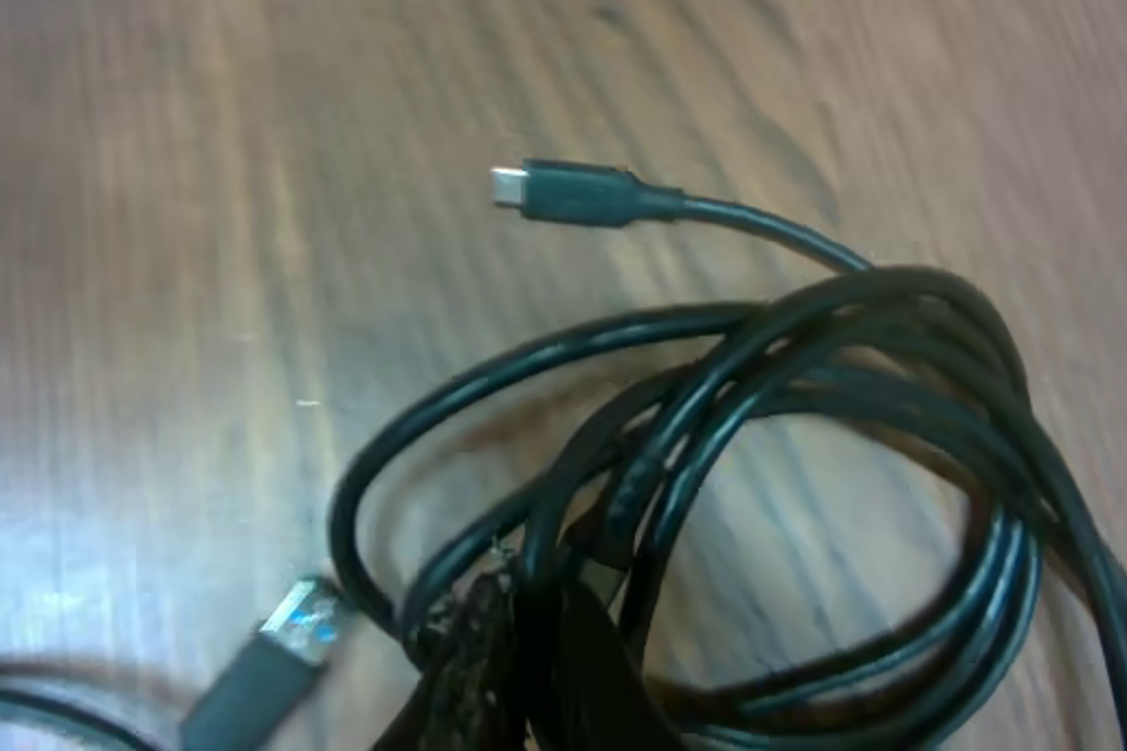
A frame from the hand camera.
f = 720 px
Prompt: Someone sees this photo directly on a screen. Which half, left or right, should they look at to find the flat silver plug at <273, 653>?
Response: left

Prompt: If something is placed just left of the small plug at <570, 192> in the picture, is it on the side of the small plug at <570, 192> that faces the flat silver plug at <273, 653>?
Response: yes

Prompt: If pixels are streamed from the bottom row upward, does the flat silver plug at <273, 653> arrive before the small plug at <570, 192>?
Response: yes

